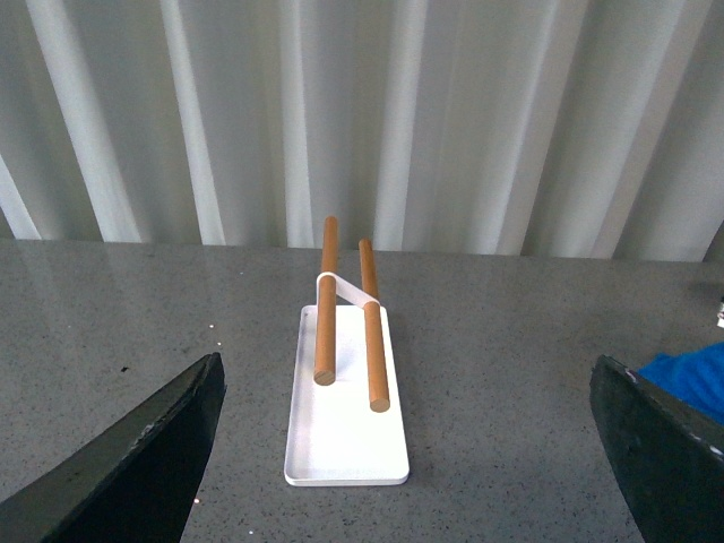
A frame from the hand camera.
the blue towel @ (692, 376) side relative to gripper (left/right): Right.
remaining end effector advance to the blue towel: 19.5 cm.
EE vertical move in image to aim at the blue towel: Down.
